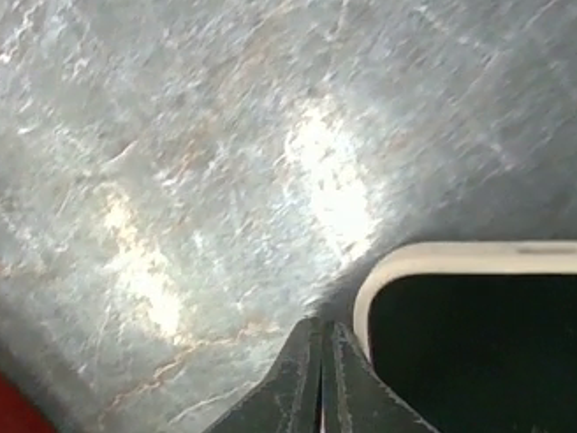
[request] How far is pixel (116, 178) from where the picture was taken in inches? Digits only.
[reply] 6.4
[request] Work out how far pixel (94, 301) is from pixel (116, 178). (Unit: inches) Digits only.
[reply] 1.3
[request] Range to pixel (503, 366) in inches? Digits only.
[reply] 5.2
[request] distance pixel (407, 87) and pixel (503, 366)
(Unit: inches) Digits only.
[reply] 2.3
[request] Quick sanity check: pixel (88, 293) more than 3 inches out from the camera? Yes or no?
[reply] Yes
